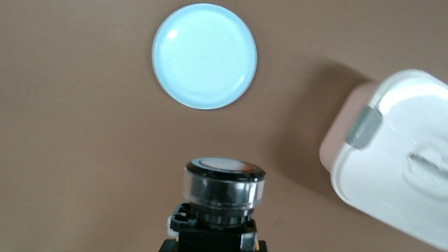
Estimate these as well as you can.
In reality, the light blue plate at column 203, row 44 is 7.4 inches wide.
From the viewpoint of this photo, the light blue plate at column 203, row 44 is 22.5 inches away.
